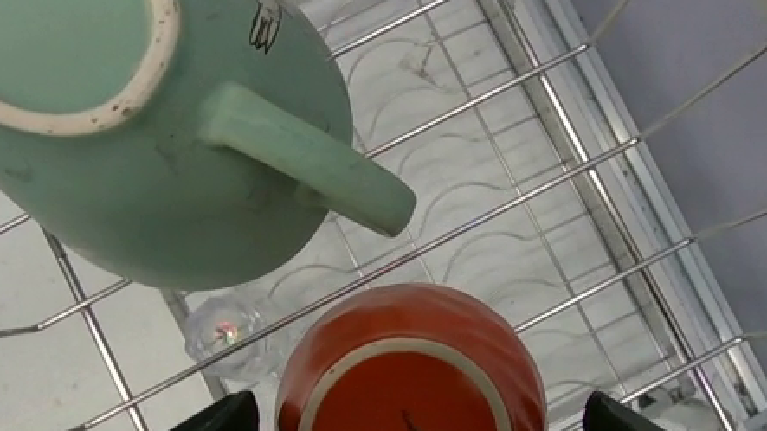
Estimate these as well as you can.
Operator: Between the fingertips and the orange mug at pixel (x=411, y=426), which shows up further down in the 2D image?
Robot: The orange mug at pixel (x=411, y=426).
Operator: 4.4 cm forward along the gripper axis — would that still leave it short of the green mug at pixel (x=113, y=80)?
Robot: No.
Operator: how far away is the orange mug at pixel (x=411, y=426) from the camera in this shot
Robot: ~12.2 cm.
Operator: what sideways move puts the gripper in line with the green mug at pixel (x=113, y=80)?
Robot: Left by 5.2 cm.
